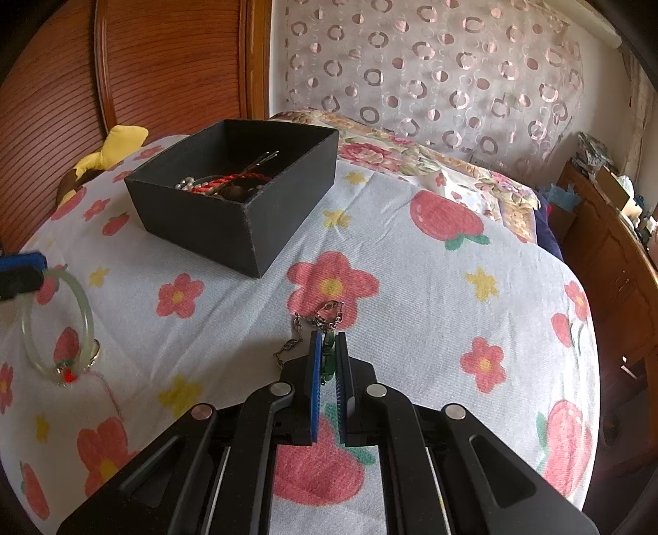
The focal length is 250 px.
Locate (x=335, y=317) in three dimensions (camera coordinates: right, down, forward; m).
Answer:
(0.004, 0.023, 0.142)

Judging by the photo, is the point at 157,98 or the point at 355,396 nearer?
the point at 355,396

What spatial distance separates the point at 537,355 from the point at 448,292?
0.09 m

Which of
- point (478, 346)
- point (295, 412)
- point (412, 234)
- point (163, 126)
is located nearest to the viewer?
point (295, 412)

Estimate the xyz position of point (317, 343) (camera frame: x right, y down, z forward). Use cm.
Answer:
(-0.5, 2.9, 10.7)

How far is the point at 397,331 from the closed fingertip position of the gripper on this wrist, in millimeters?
40

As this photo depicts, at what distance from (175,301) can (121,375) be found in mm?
61

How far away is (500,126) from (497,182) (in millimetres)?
869

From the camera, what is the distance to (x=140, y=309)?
133mm

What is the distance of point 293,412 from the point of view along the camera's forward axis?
2.86 inches

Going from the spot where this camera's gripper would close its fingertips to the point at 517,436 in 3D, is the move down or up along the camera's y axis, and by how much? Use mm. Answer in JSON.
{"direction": "down", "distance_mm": 56}

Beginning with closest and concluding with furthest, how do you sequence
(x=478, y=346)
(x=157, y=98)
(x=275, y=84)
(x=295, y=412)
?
(x=295, y=412), (x=478, y=346), (x=157, y=98), (x=275, y=84)

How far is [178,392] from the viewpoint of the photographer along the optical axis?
0.344 ft

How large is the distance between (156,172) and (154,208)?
1.84 inches

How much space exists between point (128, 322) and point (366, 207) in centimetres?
20.5

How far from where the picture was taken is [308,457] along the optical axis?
3.67 inches

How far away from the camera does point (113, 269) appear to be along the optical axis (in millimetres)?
150

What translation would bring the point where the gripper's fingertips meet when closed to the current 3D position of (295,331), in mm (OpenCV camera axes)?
(-19, -7, 6)

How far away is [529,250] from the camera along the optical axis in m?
0.20

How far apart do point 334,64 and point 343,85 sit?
0.638ft

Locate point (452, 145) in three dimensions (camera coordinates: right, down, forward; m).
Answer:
(0.934, -0.992, 1.545)

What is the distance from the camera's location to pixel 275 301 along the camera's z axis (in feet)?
0.48

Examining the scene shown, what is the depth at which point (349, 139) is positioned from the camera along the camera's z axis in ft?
3.30

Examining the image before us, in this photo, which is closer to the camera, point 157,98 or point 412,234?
point 412,234

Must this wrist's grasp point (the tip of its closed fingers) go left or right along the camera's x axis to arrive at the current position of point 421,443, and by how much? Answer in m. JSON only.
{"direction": "right", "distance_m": 0.024}

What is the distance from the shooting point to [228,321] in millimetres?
135

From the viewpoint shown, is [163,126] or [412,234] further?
[163,126]
